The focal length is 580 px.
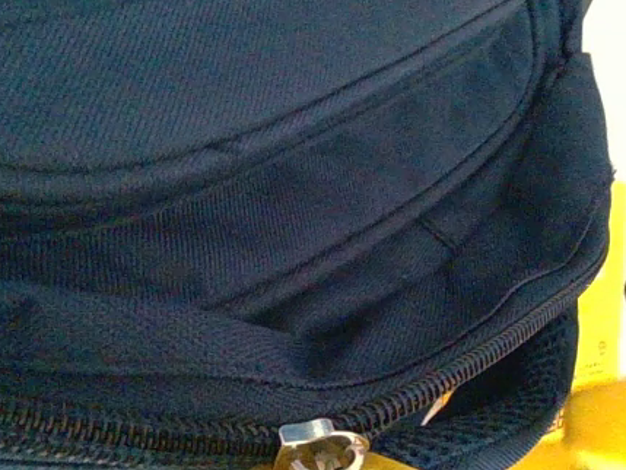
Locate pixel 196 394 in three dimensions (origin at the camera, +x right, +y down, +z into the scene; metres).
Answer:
(-0.019, 0.026, 0.093)

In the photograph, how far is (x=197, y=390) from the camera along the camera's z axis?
9.3 centimetres

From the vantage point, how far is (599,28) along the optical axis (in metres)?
0.386

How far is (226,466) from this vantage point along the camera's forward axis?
0.090 metres

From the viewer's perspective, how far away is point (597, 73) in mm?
384

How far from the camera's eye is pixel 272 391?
9.6 cm

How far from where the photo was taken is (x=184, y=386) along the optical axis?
0.304ft

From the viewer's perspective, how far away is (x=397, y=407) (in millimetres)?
97

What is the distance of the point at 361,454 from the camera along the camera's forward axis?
0.080 m

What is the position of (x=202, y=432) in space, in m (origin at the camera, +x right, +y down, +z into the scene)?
(-0.017, 0.031, 0.088)

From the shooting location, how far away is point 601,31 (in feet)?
1.275

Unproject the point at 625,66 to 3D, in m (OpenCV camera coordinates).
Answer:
(0.222, -0.119, 0.406)

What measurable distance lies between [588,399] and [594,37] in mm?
333
